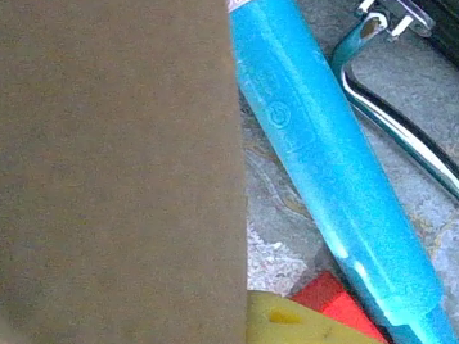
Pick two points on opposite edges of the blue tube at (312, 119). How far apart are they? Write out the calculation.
Real size ≈ 3.1 cm
Edges: (270, 139), (347, 103)
Size in pixels = √((347 − 270)² + (139 − 103)²) = 85 px
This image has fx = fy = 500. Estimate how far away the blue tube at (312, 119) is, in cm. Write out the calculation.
Distance = focal length × real size / size in pixels = 500 × 3.1 / 85 = 18.2 cm
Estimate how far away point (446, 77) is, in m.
0.213
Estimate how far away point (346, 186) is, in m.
0.182
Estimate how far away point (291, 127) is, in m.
0.183
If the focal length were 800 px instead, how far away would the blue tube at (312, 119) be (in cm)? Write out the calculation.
Distance = focal length × real size / size in pixels = 800 × 3.1 / 85 = 29.2 cm
